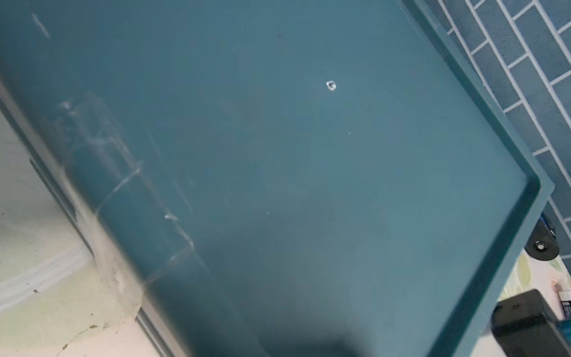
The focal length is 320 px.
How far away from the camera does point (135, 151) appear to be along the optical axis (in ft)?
0.293

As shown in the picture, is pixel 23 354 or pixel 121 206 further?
pixel 23 354

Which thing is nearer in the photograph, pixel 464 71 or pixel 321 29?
pixel 321 29

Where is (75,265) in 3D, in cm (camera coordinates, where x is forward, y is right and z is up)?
(25.8, -16.9, -6.6)

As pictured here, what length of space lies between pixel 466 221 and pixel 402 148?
0.042 metres

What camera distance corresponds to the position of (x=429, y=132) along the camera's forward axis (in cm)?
14.9

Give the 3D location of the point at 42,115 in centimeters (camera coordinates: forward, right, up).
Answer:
(7.8, -5.9, 1.4)

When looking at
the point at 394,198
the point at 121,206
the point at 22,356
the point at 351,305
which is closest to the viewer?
the point at 121,206

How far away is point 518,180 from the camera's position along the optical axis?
166 mm

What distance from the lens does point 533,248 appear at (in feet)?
1.755

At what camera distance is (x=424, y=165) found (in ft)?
0.460

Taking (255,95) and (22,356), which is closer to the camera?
(255,95)

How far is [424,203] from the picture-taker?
0.133 meters

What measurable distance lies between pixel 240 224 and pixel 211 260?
1.3 centimetres

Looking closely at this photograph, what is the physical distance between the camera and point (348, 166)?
0.399 ft

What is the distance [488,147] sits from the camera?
16.4cm

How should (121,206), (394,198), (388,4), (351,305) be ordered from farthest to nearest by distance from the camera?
(388,4), (394,198), (351,305), (121,206)

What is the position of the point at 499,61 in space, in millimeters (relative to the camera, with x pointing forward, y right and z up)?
(604, 400, 203)

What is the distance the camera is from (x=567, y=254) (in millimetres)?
604

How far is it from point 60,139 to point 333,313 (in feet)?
0.286

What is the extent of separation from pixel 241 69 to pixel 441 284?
0.347 feet

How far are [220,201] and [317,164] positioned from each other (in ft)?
0.127

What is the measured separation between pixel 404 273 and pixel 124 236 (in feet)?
0.306
